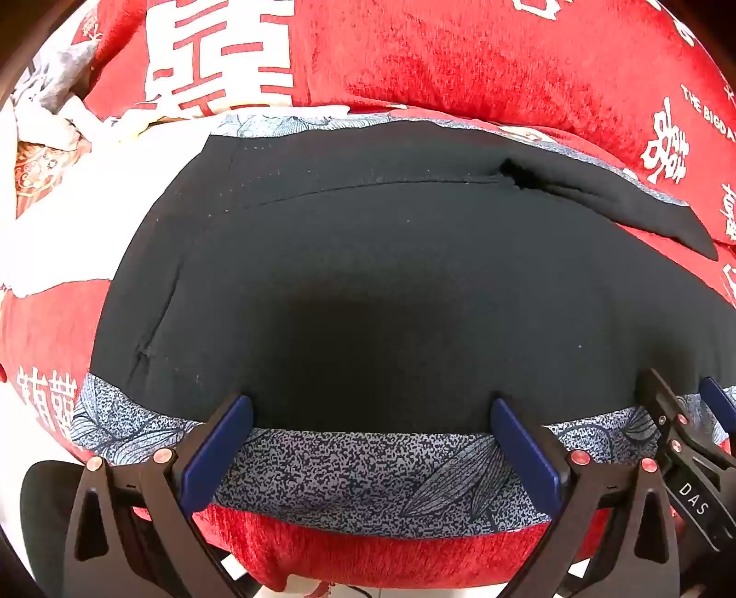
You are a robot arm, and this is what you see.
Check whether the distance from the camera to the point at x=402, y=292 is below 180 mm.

yes

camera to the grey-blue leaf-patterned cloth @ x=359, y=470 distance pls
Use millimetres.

101 mm

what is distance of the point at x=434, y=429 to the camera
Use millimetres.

109 mm

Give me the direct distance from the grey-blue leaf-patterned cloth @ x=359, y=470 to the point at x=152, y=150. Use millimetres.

473 mm

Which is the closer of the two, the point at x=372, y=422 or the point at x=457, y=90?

the point at x=372, y=422

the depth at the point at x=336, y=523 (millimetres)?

90 mm

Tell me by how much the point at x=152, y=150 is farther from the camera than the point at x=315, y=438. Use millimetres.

171 mm

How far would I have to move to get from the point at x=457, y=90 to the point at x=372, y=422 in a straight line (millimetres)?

436 mm

